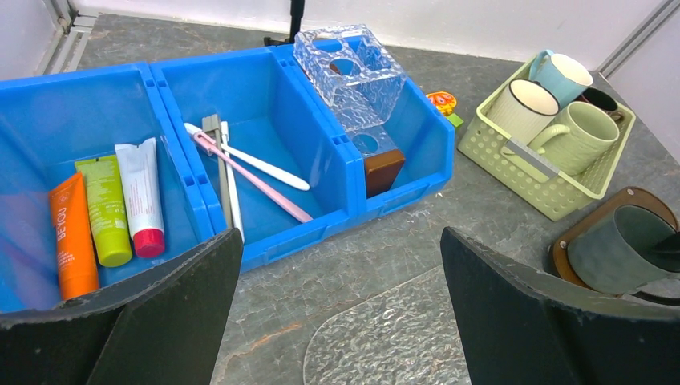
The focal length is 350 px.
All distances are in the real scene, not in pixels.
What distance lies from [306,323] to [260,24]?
0.552 m

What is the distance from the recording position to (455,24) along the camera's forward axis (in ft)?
2.394

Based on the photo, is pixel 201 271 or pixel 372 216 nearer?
pixel 201 271

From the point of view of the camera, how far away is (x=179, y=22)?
0.606 m

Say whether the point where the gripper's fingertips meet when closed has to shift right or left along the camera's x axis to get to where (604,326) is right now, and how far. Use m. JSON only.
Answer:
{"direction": "right", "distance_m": 0.044}

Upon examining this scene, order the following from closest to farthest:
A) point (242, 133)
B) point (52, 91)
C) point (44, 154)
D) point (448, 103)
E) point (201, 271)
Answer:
point (201, 271) < point (52, 91) < point (44, 154) < point (242, 133) < point (448, 103)

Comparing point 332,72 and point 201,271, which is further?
point 332,72

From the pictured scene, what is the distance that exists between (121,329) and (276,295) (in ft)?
1.059

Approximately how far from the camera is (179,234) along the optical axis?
0.388 m

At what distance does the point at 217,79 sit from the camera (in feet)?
1.401

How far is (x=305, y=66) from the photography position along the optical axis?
41.1 centimetres

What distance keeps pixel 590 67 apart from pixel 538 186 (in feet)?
1.991

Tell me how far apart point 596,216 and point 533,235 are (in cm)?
10.9

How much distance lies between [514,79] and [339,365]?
0.510 meters

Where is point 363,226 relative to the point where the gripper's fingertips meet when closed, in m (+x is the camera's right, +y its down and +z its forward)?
(0.026, 0.024, 0.303)

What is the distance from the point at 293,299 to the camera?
38.0 cm

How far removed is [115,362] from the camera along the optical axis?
6.7cm

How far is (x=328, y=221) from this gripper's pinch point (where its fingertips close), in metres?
0.232

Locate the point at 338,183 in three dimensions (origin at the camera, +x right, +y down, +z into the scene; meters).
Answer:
(-0.008, -0.012, 0.387)

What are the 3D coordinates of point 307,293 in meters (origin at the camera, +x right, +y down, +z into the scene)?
(-0.042, 0.112, 0.387)

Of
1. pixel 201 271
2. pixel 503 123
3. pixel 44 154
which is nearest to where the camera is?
pixel 201 271

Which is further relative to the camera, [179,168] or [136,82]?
[136,82]

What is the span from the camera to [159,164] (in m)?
0.428

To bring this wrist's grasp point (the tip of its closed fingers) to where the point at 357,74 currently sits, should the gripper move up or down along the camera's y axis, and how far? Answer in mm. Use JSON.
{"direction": "up", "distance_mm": 156}

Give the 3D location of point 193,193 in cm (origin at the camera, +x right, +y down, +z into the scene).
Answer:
(-13.2, 0.0, 30.0)

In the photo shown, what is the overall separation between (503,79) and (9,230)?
2.668ft

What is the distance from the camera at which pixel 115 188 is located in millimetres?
382
